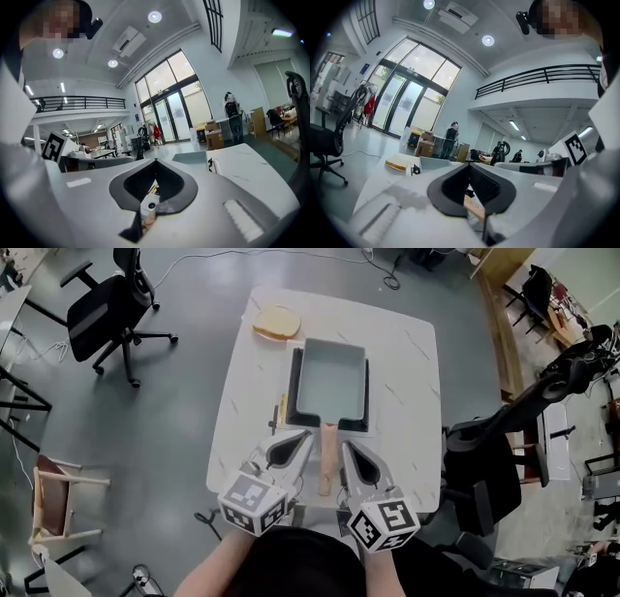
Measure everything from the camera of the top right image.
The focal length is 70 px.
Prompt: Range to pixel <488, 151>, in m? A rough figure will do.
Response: 4.79

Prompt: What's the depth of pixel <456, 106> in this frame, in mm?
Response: 3331

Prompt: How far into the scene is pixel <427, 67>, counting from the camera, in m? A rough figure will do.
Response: 2.62

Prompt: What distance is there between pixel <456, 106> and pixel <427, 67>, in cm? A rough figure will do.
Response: 232

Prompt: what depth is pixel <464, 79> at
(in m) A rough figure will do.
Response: 3.43

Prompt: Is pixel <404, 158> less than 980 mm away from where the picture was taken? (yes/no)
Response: Yes

